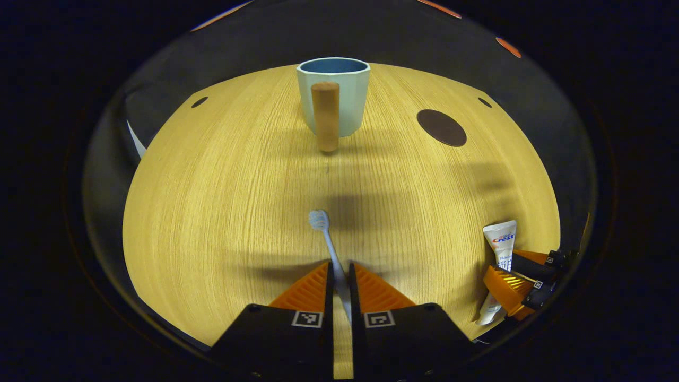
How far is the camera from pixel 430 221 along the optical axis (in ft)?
0.591

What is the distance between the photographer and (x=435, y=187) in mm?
196

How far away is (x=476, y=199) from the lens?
0.189m

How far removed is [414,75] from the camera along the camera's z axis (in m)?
0.328

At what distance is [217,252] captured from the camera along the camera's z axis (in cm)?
16.2

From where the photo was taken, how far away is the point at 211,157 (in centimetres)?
21.8

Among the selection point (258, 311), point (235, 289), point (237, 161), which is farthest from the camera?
point (237, 161)

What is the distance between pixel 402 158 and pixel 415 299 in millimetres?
202

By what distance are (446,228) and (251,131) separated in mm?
327

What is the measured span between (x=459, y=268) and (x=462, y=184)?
132mm

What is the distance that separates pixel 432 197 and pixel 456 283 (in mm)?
135

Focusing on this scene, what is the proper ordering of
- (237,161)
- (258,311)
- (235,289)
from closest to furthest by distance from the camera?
(258,311)
(235,289)
(237,161)

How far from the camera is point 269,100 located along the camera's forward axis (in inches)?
10.49

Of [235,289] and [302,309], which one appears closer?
[302,309]

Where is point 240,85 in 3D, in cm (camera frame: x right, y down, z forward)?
(-26.6, -33.7, 31.2)

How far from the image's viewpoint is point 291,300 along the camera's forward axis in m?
0.062

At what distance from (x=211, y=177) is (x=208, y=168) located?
0.93 inches

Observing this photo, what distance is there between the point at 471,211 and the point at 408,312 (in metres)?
0.209

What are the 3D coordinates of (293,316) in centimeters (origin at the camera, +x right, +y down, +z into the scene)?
(-1.7, 5.3, 4.7)

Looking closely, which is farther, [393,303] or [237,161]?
[237,161]

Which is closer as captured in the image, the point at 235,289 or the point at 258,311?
the point at 258,311

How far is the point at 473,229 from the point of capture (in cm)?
17.3

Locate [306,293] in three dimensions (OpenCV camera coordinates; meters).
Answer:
(-0.016, 0.055, 0.069)
